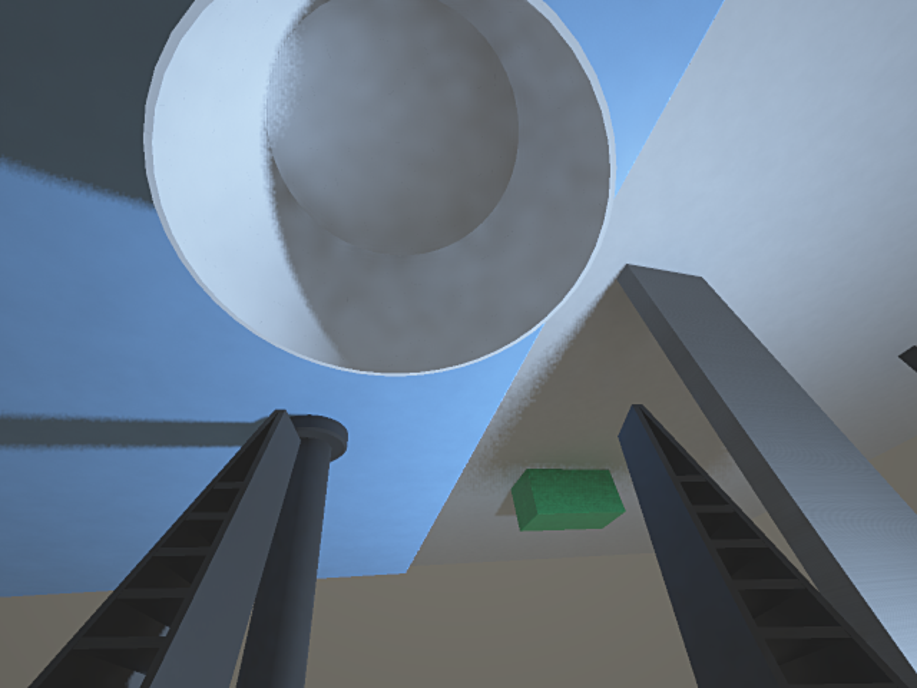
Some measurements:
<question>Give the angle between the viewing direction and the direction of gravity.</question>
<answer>47°.</answer>
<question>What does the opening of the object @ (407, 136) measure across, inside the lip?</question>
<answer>0.197 m.</answer>
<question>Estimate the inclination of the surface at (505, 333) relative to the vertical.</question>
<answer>1°.</answer>
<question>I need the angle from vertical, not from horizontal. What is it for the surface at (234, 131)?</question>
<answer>15°.</answer>
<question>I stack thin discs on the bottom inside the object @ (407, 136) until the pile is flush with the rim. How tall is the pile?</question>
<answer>0.109 m.</answer>
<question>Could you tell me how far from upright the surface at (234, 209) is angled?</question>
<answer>8°.</answer>
